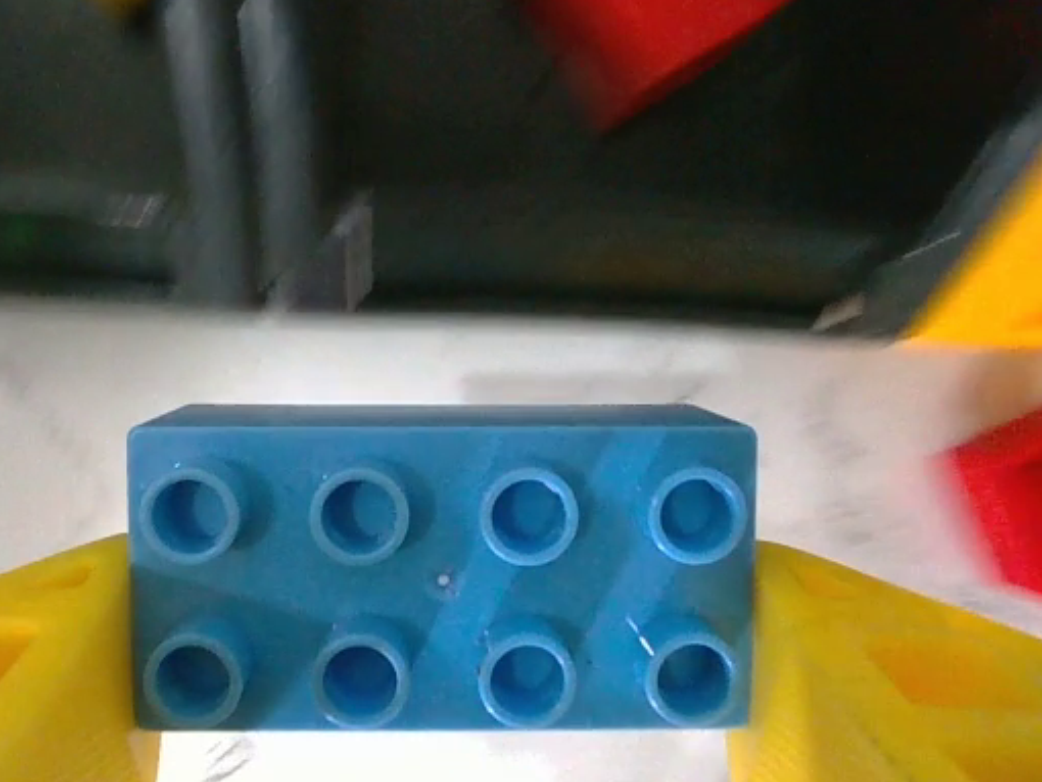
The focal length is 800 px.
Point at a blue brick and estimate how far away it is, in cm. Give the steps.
Position in the image: (381, 568)
Edge pixels: (133, 568), (750, 568)
Size in the image = 750 - 133 = 617 px
Actual size: about 6.3 cm
Distance = focal length * actual size / size in the image = 800 * 6.3 / 617 = 8.2 cm
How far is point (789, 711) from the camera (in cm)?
7.3
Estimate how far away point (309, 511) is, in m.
0.079
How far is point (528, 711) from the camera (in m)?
0.078
